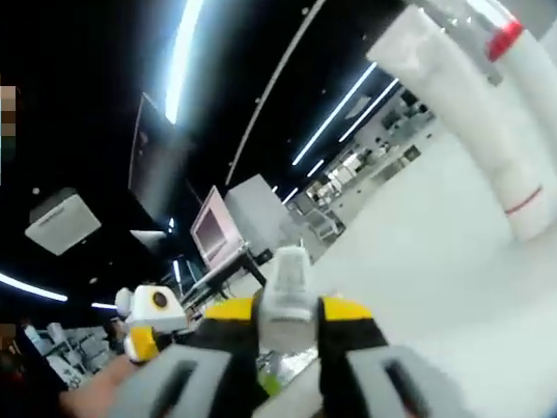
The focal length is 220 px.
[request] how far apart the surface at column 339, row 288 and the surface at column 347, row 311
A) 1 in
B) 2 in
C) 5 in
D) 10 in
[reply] D)
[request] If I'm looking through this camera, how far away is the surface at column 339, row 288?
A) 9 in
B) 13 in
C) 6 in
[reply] B)
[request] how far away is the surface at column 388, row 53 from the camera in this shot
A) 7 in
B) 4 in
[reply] B)
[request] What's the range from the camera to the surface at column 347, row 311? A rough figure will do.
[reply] 4 in
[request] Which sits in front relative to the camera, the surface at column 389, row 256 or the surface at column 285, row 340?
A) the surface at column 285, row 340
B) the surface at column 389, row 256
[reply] A)
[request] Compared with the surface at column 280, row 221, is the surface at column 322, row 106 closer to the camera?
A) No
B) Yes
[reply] B)
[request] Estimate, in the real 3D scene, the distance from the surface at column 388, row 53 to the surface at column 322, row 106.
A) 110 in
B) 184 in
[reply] B)
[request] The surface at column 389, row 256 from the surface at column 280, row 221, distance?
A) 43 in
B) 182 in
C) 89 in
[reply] B)
